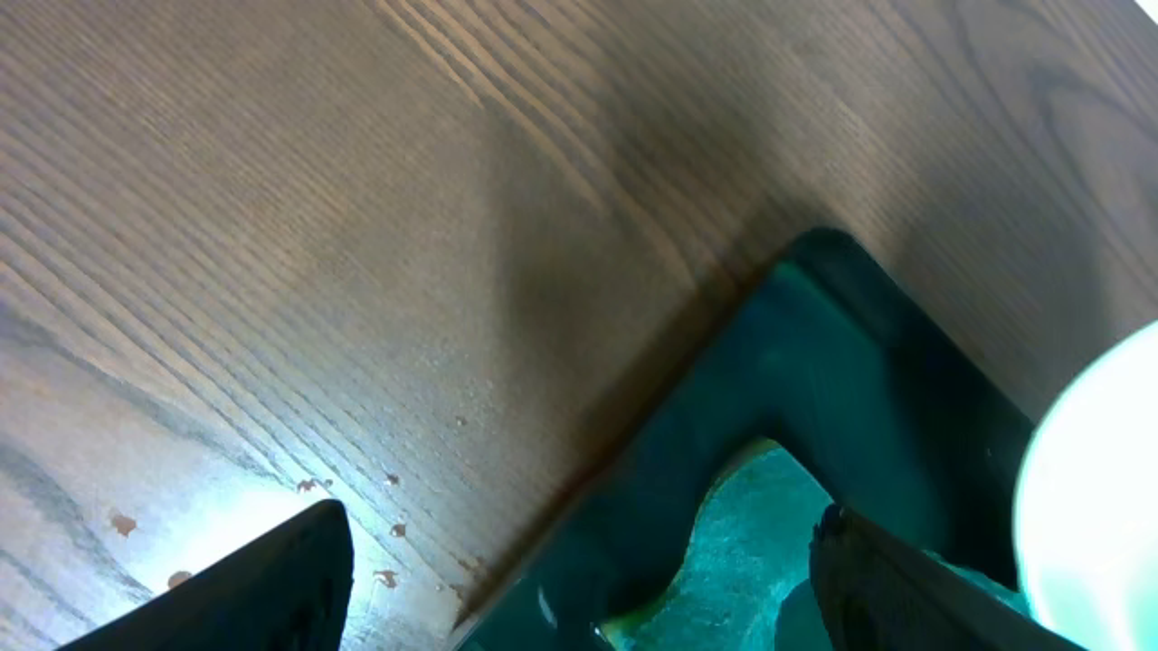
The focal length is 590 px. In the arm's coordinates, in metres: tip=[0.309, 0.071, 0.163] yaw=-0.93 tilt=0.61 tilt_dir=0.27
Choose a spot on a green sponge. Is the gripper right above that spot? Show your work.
Green sponge: at (760, 543)
Spot straight below the gripper: (487, 442)
Gap right in the picture ≈ 0.116 m
Gap up in the picture ≈ -0.042 m
Picture right, in the arm's axes = (cos(yaw), sin(yaw)) = (cos(-0.93), sin(-0.93)) = (0.598, -0.802)
Picture up, in the arm's axes = (-sin(yaw), cos(yaw)) = (0.802, 0.598)
Move = gap right · picture right + gap up · picture up = 0.116 · (0.598, -0.802) + (-0.042) · (0.802, 0.598) = (0.036, -0.118) m
New position = tip + move = (0.309, 0.071) + (0.036, -0.118) = (0.345, -0.047) m
Distance to move = √(0.036² + (-0.118)²) = 0.123 m
Lined up (within 0.02 m)? 0.123 ≥ 0.02, so no
